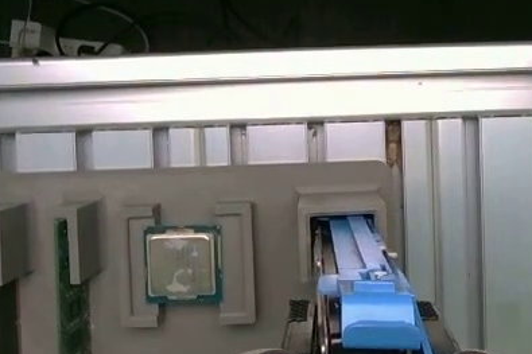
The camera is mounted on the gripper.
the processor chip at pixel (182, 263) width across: 4 cm
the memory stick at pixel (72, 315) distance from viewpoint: 25 cm
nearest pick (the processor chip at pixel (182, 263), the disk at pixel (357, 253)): the disk
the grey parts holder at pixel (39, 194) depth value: 26 cm
